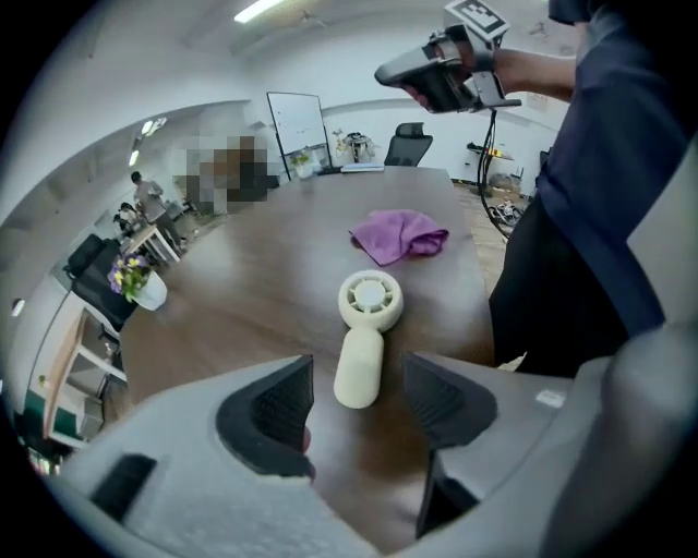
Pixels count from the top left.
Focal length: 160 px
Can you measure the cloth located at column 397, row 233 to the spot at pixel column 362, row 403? A string stretched from the cloth located at column 397, row 233 to the spot at pixel column 362, row 403 would measure 25.1 cm.
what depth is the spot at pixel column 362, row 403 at The spot at pixel column 362, row 403 appears at a camera distance of 11.6 cm.
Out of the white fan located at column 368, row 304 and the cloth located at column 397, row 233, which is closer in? Between the cloth located at column 397, row 233 and the white fan located at column 368, row 304, the nearer to the camera turns out to be the white fan.
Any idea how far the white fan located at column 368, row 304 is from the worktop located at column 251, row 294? The estimated distance from the worktop located at column 251, row 294 to the white fan located at column 368, row 304 is 21.0 cm.
